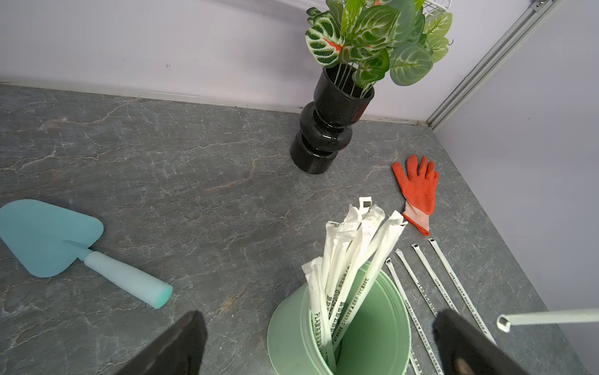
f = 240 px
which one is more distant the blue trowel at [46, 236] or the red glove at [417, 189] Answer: red glove
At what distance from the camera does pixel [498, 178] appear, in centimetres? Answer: 62.8
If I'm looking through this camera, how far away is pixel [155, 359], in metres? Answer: 0.071
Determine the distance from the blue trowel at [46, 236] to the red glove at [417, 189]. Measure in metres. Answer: 0.634
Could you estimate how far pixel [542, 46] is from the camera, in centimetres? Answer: 54.8
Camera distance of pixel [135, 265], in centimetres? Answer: 31.5
